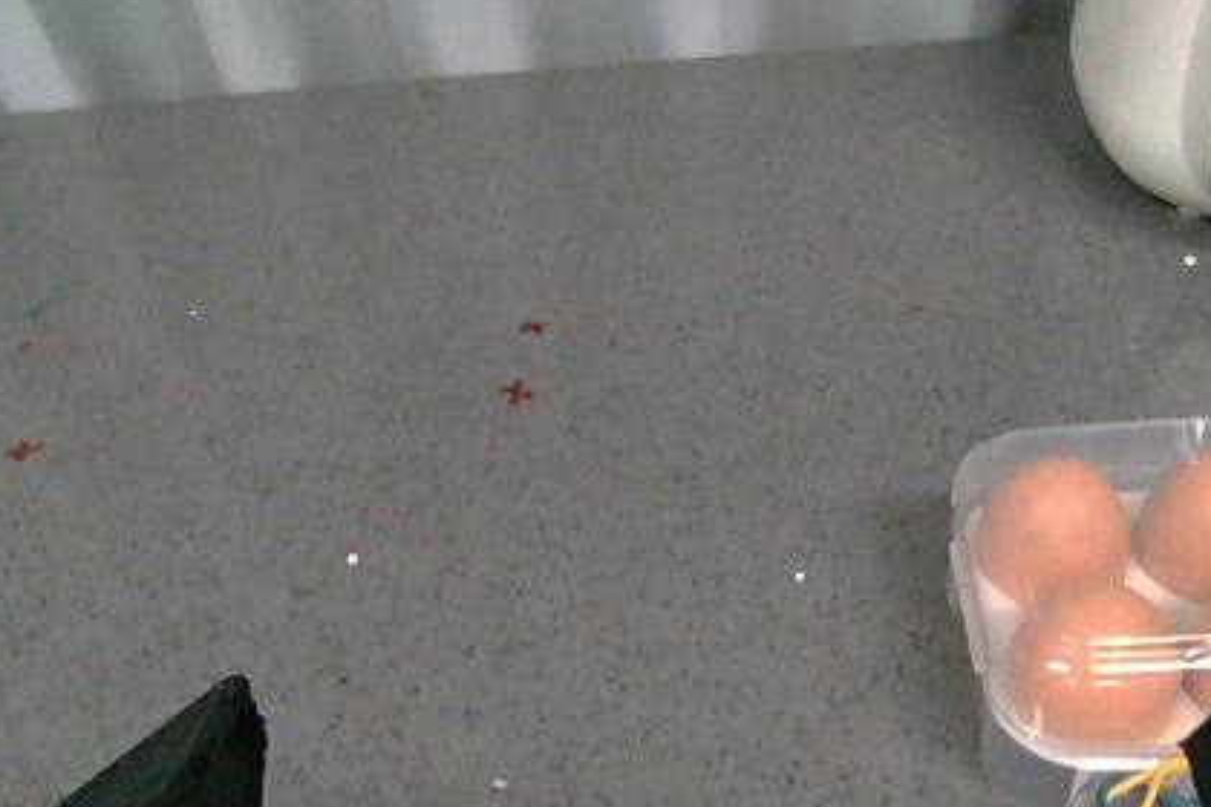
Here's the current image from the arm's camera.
- To put the smooth brown egg at (1094,661) dead centre, is aiming the camera a bit more to the left the correct fix?
A. no
B. yes
- A
- Does the left half of the photo contain more or less of the smooth brown egg at (1094,661) than the right half?
A. more
B. less
- B
